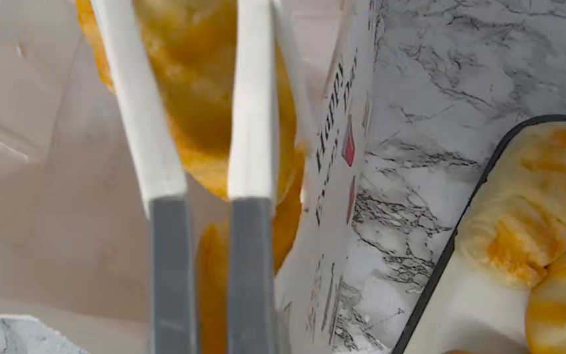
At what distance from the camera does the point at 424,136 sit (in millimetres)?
398

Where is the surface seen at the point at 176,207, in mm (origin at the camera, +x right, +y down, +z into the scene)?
(-17, 5, 70)

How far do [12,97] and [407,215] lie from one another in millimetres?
301

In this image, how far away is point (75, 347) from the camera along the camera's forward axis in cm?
38.0

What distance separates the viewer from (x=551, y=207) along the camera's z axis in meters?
0.315

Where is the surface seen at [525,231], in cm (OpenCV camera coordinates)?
(15.4, 3.3, 30.9)

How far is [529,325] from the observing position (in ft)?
1.044

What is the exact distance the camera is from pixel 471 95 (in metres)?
0.403

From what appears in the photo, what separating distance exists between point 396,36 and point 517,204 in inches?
7.44

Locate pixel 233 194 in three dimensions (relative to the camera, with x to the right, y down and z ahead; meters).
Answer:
(-0.008, 0.003, 0.070)

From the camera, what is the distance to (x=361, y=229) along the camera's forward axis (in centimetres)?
38.0

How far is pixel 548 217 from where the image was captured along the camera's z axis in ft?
1.036

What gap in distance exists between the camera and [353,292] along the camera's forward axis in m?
0.364

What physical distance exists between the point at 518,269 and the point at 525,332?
4.5 centimetres

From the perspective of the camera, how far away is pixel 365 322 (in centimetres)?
35.5
